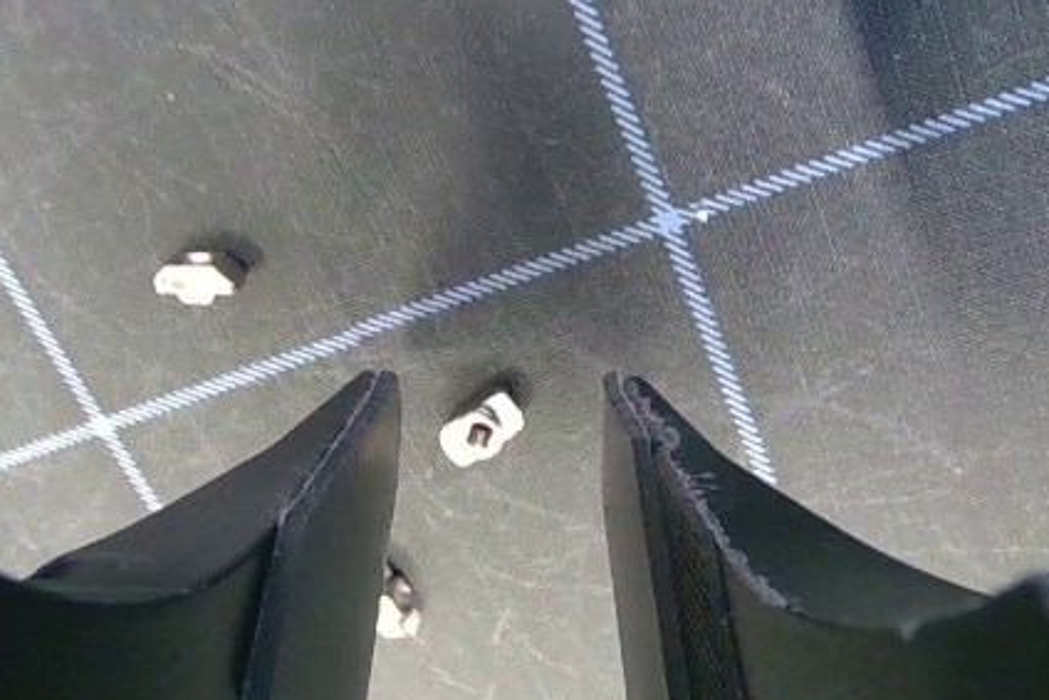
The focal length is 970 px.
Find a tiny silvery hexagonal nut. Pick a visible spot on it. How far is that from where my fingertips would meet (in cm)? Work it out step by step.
Where the fingertips would meet: pixel (497, 408), depth ≈ 14.9 cm
Tiny silvery hexagonal nut: pixel (196, 278), depth ≈ 15.3 cm
Ahead = object depth - fingertip depth = 15.3 - 14.9 = 0.4 cm
Right of the fingertips ≈ -4.8 cm
Down from the fingertips ≈ -2.0 cm
Total distance = √(ahead² + right² + down²) = √(0.4² + (-4.8)² + (-2.0)²) = 5.2 cm
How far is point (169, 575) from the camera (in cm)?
7.3
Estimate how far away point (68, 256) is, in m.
0.16
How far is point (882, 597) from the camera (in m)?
0.07
